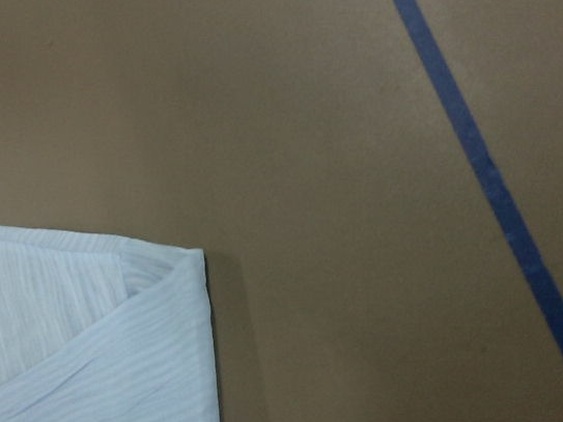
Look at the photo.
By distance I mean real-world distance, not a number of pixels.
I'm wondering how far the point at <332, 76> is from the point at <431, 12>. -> Around 5.9cm, point to point.
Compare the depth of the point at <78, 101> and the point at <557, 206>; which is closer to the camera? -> It looks like the point at <557, 206> is nearer.
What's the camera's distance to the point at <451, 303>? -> Approximately 22.4cm.
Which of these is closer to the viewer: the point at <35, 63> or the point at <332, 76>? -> I'd say the point at <332, 76>.
